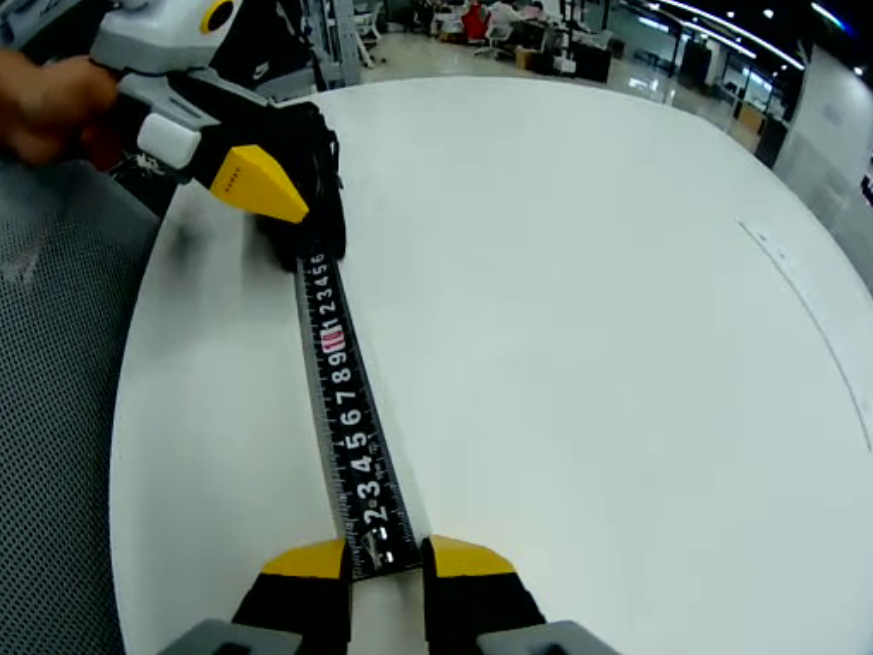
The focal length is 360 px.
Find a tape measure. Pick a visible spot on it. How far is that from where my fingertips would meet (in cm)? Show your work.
Where the fingertips would meet: at (402, 535), depth ≈ 12.5 cm
Tape measure: at (368, 502), depth ≈ 12.1 cm
Forward = object depth - fingertip depth = 12.1 - 12.5 = -0.4 cm
Right of the fingertips ≈ -1.2 cm
Down from the fingertips ≈ -1.5 cm
Distance = sqrt(forward^2 + right^2 + down^2) = sqrt((-0.4)^2 + (-1.2)^2 + (-1.5)^2) = 2.0 cm
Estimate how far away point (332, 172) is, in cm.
17.1
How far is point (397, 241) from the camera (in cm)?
21.5
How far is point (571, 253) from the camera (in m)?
0.204
